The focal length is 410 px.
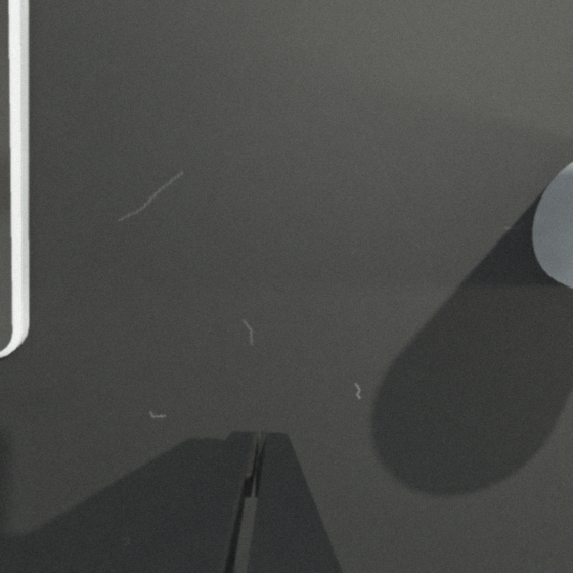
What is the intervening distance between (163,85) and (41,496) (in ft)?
0.525

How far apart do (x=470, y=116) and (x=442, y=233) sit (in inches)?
1.69

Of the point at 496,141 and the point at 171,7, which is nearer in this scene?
the point at 171,7

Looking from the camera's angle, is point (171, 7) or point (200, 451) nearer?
point (171, 7)

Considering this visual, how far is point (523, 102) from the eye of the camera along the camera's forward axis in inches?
5.88

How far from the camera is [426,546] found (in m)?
0.200

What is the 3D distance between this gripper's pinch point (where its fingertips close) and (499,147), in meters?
0.137

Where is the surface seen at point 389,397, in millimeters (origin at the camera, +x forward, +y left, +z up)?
(174, -44, -47)

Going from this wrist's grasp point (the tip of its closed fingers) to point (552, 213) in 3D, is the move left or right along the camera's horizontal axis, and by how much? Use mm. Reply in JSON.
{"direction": "right", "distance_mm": 108}

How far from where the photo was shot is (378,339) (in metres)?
0.166

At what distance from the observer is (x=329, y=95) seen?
0.453ft

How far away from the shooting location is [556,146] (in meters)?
0.156

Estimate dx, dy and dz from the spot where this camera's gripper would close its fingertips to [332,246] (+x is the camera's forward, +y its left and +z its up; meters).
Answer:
(0.019, -0.026, 0.066)

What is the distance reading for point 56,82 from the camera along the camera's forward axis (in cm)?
12.4

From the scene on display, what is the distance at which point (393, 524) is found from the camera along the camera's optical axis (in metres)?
0.193

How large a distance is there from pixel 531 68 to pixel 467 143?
0.034m

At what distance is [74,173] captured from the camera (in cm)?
13.2

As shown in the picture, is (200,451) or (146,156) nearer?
(146,156)

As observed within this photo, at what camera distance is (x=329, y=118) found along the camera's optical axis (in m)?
0.140

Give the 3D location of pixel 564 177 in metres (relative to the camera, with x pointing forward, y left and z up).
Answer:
(0.154, -0.105, 0.041)

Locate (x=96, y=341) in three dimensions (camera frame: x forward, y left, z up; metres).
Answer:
(0.147, 0.069, -0.020)

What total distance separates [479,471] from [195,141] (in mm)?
191

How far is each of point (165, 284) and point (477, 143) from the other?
0.126 meters

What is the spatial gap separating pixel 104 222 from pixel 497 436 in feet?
0.626
